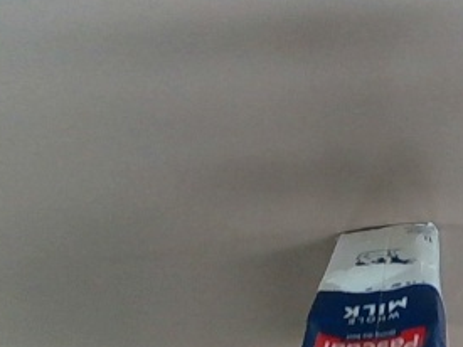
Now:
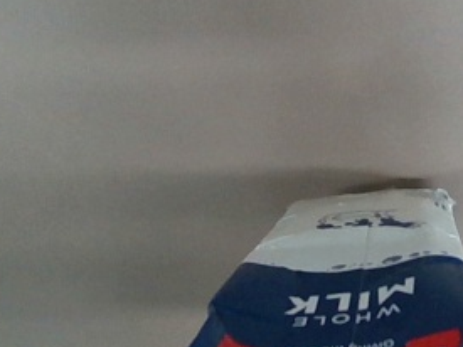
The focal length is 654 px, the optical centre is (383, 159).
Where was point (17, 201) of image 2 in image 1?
[132, 224]
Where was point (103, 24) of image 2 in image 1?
[187, 110]
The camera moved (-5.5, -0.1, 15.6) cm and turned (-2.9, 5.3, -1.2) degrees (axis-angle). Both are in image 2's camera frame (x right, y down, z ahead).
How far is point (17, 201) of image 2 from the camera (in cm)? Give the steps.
In image 1: (132, 224)
Lens distortion: small
With the camera's turn undone = (132, 224) rotated by (2.9, -5.3, 1.2) degrees = (60, 187)
Disparity in x = 60 - 17 = 43 px
Pixels from centre = 60 - 383 = -323 px
Depth = (focal length * move right - pixels from centre * move ahead) / disparity = (654 * (-5.5) - (-323) * 15.6) / 43 = (-3597 - (-5038.8)) / 43 = 1441.8 / 43 = 33.5 cm
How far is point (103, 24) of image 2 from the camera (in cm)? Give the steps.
In image 1: (187, 110)
Lens distortion: small
With the camera's turn undone = (187, 110) rotated by (2.9, -5.3, 1.2) degrees = (119, 69)
Disparity in y = 69 - 24 = 45 px
Pixels from centre = 69 - 159 = -90 px
Depth = (focal length * move down - pixels from centre * move ahead) / disparity = (654 * (-0.1) - (-90) * 15.6) / 45 = (-65.4 - (-1404)) / 45 = 1338.6 / 45 = 29.7 cm
